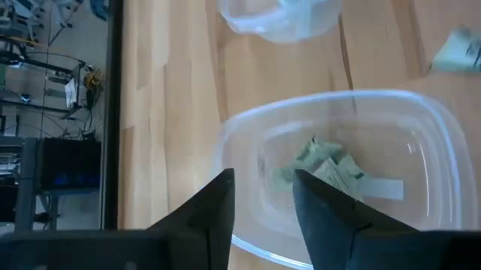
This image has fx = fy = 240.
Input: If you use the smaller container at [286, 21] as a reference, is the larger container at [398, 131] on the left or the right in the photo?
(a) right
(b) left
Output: (a)
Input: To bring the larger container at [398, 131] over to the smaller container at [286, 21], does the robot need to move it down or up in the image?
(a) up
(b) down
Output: (a)
